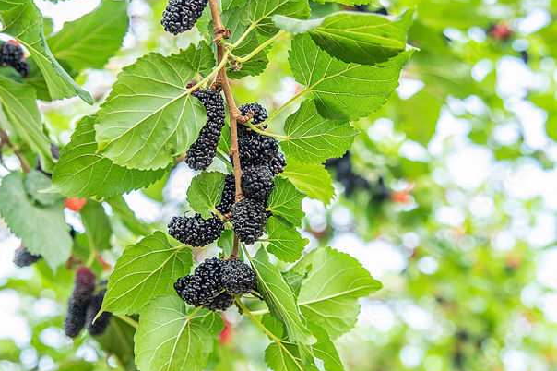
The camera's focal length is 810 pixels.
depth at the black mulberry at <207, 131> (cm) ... 26
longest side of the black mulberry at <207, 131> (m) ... 0.03
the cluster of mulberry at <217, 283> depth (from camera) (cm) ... 27
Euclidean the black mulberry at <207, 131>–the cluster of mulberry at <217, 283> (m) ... 0.05
